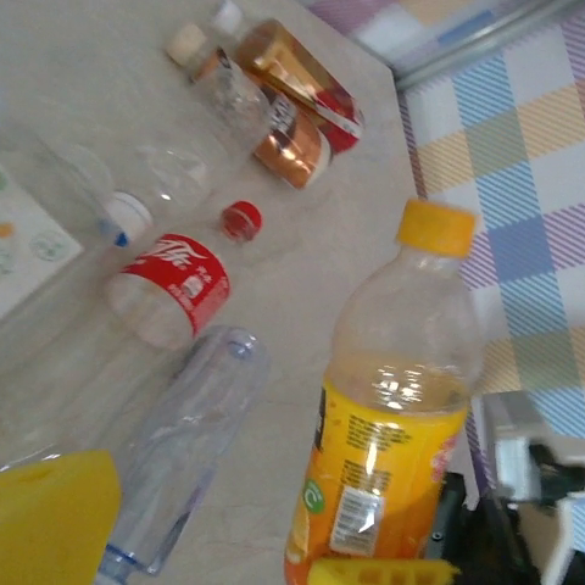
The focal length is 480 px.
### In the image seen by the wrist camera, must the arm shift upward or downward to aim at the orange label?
down

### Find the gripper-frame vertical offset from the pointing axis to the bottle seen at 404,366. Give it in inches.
down 1.5

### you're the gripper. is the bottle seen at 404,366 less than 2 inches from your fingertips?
no

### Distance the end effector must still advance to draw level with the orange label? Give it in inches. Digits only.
3.0

